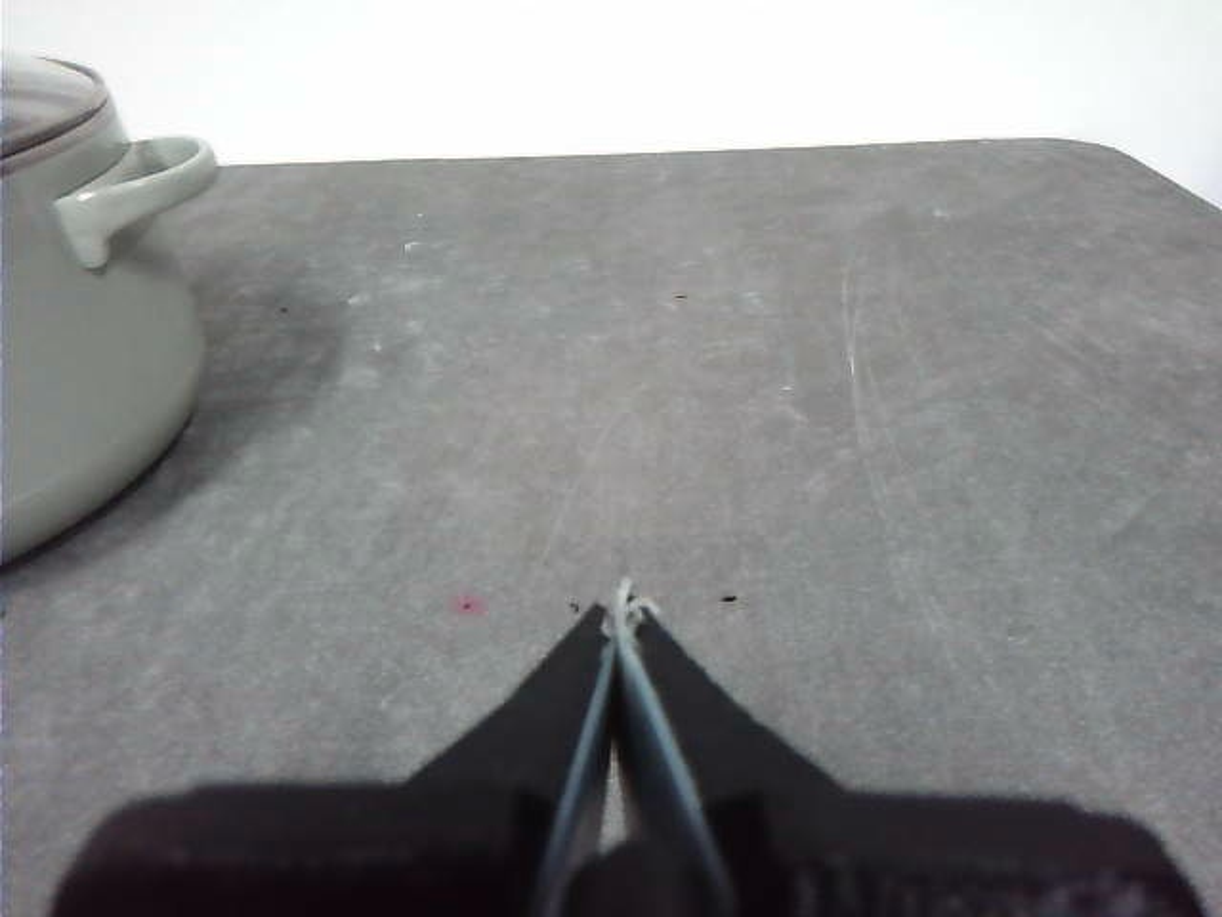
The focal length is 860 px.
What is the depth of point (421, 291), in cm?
49.7
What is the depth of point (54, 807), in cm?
23.1
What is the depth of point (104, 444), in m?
0.306
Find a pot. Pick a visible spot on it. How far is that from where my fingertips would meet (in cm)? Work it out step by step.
Where the fingertips would meet: at (633, 662), depth: about 12.3 cm
Pot: at (104, 335), depth: about 30.1 cm
Ahead = object depth - fingertip depth = 30.1 - 12.3 = 17.8 cm
Right of the fingertips: about -18.2 cm
Down from the fingertips: about -7.1 cm
Distance = sqrt(ahead^2 + right^2 + down^2) = sqrt(17.8^2 + (-18.2)^2 + (-7.1)^2) = 26.4 cm
